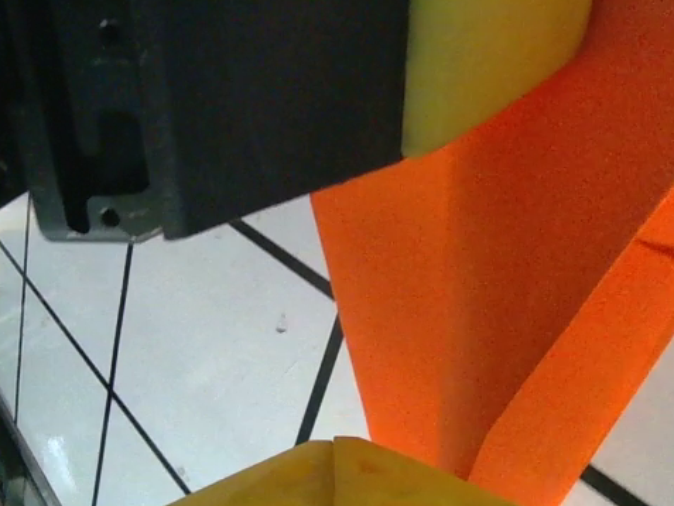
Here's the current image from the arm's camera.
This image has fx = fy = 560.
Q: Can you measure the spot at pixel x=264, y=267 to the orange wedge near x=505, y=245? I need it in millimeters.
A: approx. 69 millimeters
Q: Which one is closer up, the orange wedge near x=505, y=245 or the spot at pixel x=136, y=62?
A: the spot at pixel x=136, y=62
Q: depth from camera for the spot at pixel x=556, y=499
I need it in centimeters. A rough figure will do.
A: approx. 10 centimeters
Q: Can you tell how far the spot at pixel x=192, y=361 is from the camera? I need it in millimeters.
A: approx. 181 millimeters
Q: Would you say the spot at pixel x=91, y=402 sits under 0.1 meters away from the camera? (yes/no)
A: no
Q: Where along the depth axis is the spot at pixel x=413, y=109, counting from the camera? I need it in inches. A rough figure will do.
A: approx. 3 inches
